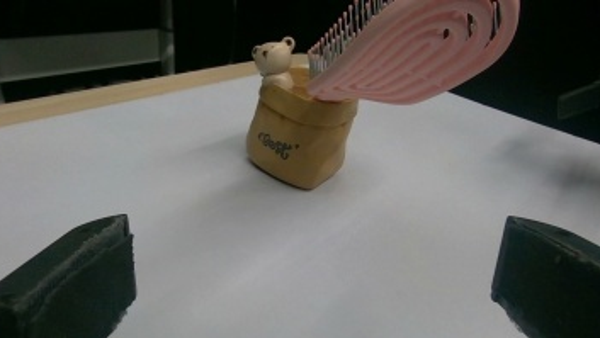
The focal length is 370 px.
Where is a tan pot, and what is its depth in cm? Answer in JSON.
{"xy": [300, 140], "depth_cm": 27.9}
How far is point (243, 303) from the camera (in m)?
0.21
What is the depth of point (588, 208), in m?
0.36
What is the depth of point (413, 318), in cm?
21.8
